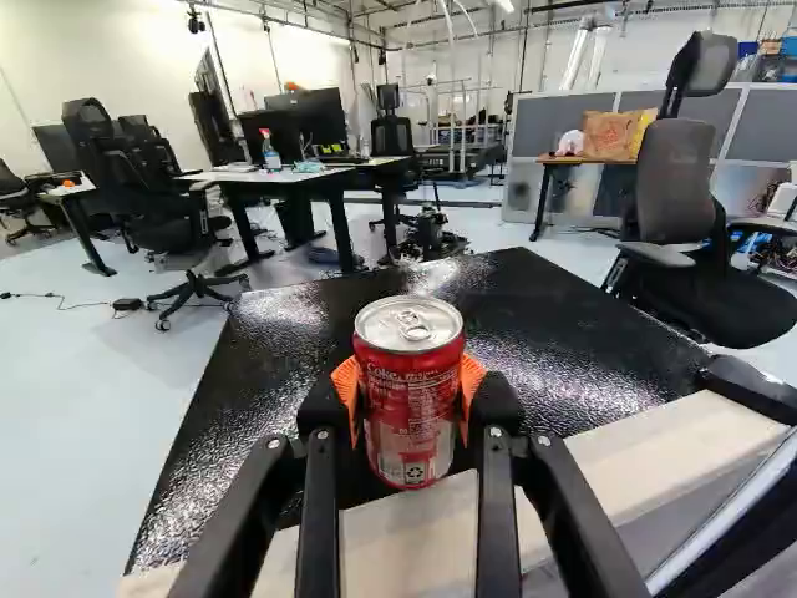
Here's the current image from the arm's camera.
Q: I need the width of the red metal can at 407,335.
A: About 4.9 centimetres.
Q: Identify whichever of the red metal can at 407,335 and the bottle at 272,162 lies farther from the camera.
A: The bottle.
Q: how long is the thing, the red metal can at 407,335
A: About 11.2 centimetres.
